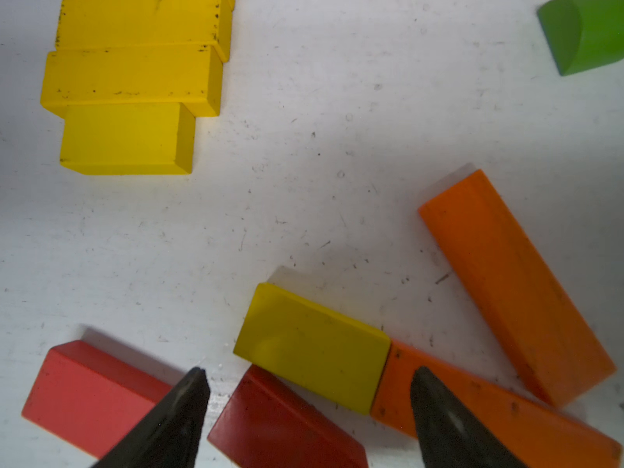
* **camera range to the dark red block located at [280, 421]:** 11 centimeters
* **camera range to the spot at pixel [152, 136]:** 12 centimeters
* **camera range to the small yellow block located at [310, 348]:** 11 centimeters
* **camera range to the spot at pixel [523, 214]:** 13 centimeters
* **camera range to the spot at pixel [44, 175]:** 14 centimeters
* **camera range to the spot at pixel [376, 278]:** 13 centimeters
